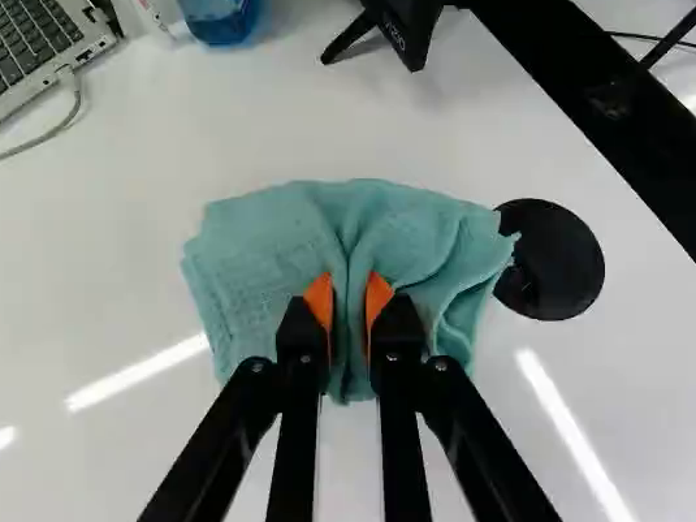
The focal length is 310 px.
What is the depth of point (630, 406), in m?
0.19
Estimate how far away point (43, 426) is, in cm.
19.7
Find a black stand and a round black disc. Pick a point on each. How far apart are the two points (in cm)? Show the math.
Black stand: at (351, 35), depth: about 26.8 cm
Round black disc: at (554, 272), depth: about 21.6 cm
Offset across the image: about 24.4 cm
Depth offset = 26.8 - 21.6 = 5.2 cm
Total distance = sqrt(offset across the image^2 + depth offset^2) = sqrt(24.4^2 + 5.2^2) = 24.9 cm
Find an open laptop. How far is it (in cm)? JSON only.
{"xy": [16, 20], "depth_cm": 31.0}
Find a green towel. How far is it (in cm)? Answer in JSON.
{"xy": [263, 258], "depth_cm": 20.4}
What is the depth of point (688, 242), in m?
0.22
